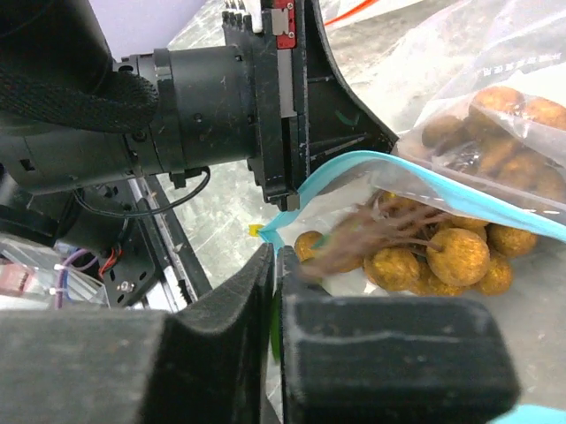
The horizontal offset in the image from the tool tip to the bag at (448, 147) is 84 mm to the right.
In the gripper's forward direction, the gap from the tips to the bag at (448, 147) measures 55 mm.
